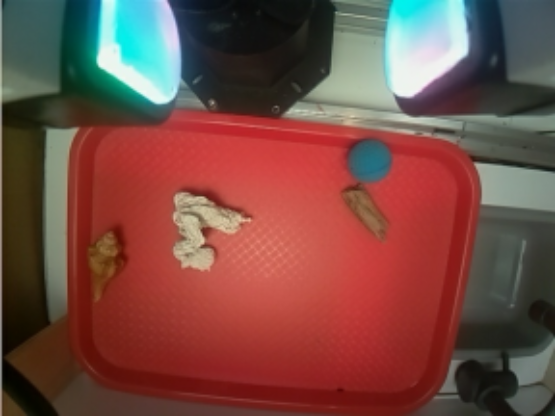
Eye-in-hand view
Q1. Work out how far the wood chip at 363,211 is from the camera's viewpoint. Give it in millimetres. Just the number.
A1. 278

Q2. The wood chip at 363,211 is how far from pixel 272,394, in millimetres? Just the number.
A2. 220

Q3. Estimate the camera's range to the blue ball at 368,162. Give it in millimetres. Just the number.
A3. 255

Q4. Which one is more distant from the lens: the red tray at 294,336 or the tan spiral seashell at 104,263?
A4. red tray

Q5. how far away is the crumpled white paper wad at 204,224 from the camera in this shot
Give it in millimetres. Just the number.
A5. 275

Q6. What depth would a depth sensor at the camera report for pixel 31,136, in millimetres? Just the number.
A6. 273

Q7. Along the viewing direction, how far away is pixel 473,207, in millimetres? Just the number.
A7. 283

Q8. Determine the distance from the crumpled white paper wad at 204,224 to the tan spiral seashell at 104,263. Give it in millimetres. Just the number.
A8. 101

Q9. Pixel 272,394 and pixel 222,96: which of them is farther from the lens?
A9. pixel 272,394

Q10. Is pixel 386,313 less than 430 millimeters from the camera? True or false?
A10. true

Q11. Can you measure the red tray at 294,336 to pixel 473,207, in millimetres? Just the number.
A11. 229

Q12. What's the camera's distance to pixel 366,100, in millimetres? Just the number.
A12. 285

